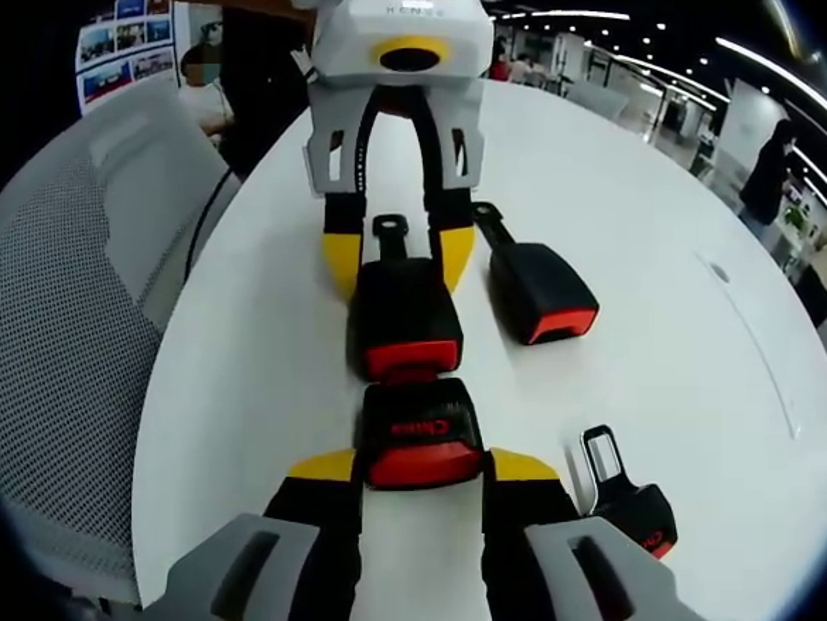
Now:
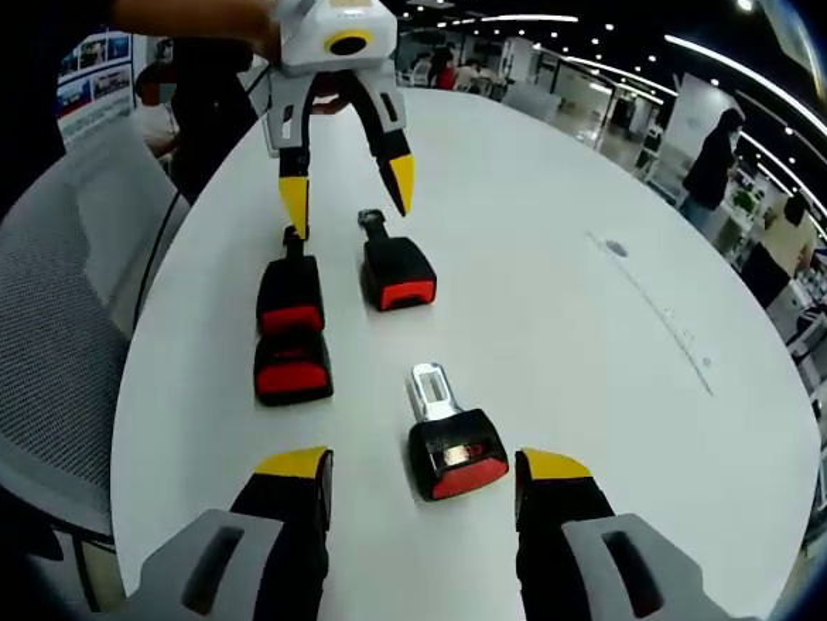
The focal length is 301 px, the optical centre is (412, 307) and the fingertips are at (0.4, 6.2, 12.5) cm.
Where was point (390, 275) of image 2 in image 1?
[545, 299]
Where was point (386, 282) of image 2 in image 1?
[541, 309]
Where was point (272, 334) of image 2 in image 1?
[387, 380]
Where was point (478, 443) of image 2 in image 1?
[659, 530]
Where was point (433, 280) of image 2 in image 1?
[594, 310]
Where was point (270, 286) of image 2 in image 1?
[373, 305]
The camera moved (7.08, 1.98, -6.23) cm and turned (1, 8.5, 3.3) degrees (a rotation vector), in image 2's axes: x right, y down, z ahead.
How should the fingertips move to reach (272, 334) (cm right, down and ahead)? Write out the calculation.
In image 1: (387, 380)
Lens distortion: too large to triangulate
Depth ≈ 19.9 cm
Right of the camera ≈ -10.1 cm
Down from the camera ≈ 2.0 cm
Offset = (right, down, depth) - fingertips = (-10.1, 2.0, 19.9) - (0.4, 6.2, 12.5) = (-10.5, -4.2, 7.4) cm
Between the fingers? no
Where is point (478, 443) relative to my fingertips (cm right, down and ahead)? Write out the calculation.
In image 1: (659, 530)
Lens distortion: too large to triangulate
Depth ≈ 15.6 cm
Right of the camera ≈ 3.7 cm
Down from the camera ≈ 7.8 cm
Offset = (right, down, depth) - fingertips = (3.7, 7.8, 15.6) - (0.4, 6.2, 12.5) = (3.3, 1.6, 3.1) cm
Between the fingers? no
